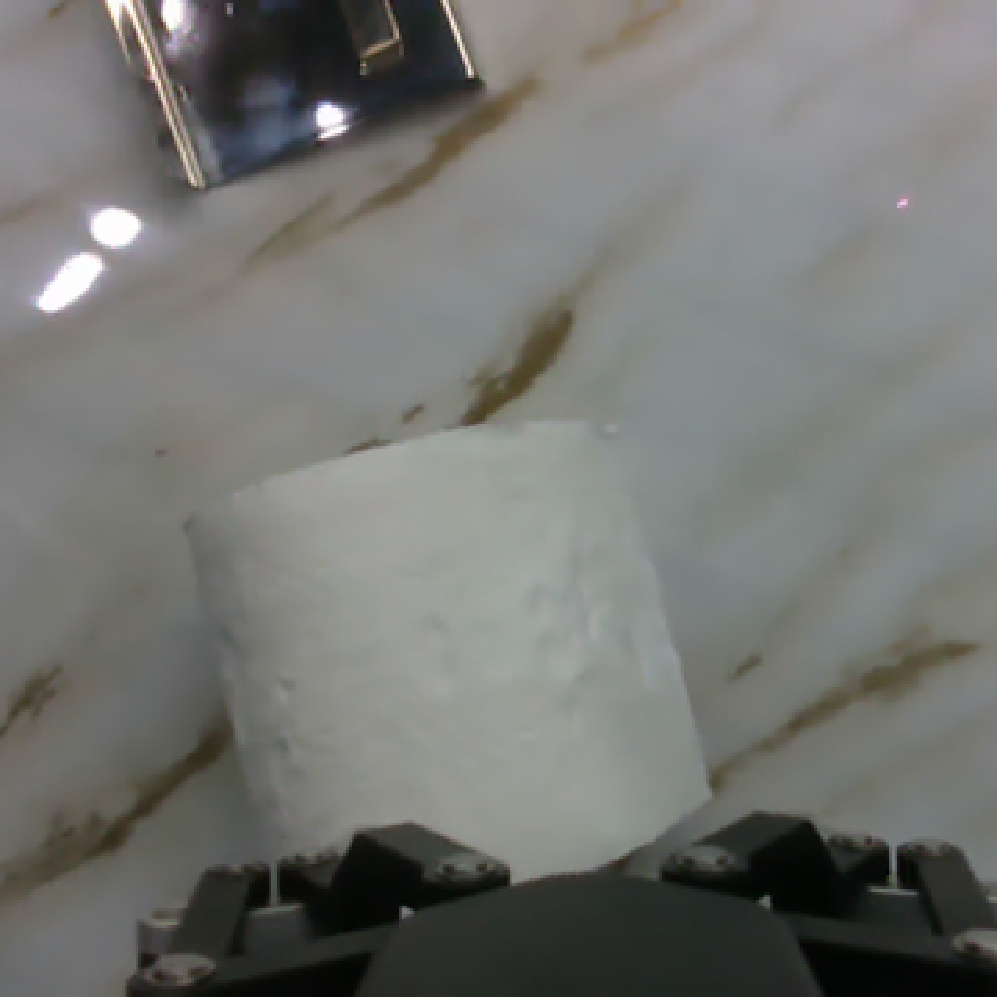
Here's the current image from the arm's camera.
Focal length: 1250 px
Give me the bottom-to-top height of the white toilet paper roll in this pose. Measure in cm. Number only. 10.1
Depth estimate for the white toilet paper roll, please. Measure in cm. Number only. 28.3
